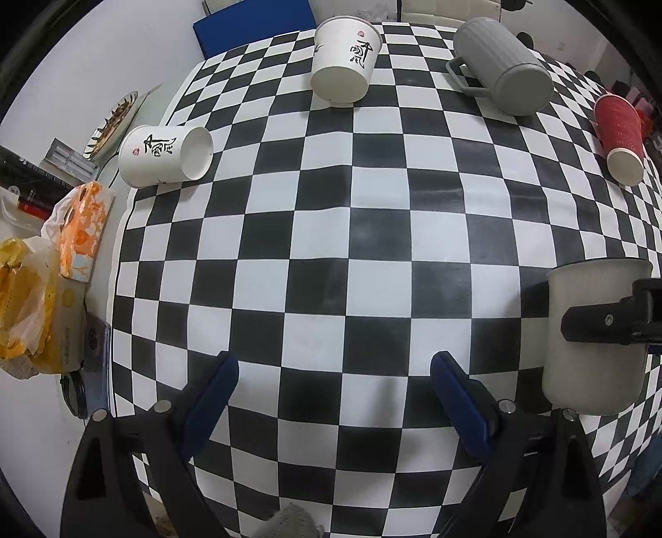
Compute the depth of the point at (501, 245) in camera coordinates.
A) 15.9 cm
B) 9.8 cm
A)
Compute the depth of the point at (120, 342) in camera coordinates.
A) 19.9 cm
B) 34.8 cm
A)
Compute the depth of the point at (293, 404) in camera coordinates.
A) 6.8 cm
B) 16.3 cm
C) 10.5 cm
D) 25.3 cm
B)
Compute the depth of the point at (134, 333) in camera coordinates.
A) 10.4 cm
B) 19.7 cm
B)
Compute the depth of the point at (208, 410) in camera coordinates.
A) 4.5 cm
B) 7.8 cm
B)
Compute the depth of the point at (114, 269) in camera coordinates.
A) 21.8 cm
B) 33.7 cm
A)
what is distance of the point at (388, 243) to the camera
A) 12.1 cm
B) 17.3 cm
B)
